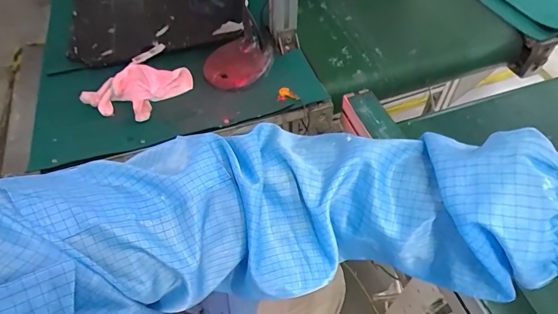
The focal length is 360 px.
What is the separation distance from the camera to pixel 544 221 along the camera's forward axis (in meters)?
0.169

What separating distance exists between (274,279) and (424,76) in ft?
1.706

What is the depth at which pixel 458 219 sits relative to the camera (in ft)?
0.606

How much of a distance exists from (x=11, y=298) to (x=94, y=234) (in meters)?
0.049

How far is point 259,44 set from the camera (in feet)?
2.113

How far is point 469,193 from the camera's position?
0.605 ft

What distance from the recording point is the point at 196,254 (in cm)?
23.4

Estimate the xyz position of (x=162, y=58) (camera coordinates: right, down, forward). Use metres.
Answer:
(-0.206, -0.173, 0.639)

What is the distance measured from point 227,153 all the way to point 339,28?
20.80 inches

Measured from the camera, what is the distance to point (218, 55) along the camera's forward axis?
0.641 m

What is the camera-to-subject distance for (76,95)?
585 millimetres

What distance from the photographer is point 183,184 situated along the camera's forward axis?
0.769 feet

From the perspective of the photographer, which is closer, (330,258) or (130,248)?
(130,248)

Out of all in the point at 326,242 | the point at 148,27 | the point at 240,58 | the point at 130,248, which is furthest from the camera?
the point at 148,27

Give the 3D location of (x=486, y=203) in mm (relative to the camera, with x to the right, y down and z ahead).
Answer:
(101, 23, 176)

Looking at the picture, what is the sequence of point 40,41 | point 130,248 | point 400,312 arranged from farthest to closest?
point 40,41 > point 400,312 > point 130,248

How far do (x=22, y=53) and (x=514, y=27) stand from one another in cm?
220.6

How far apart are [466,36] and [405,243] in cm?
60.7

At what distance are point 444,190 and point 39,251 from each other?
0.704 feet

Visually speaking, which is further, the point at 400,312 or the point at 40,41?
the point at 40,41

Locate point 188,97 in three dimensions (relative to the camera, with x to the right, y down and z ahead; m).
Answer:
(-0.150, -0.097, 0.597)

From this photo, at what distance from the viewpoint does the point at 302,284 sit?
264 millimetres

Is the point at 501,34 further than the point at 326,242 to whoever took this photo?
Yes
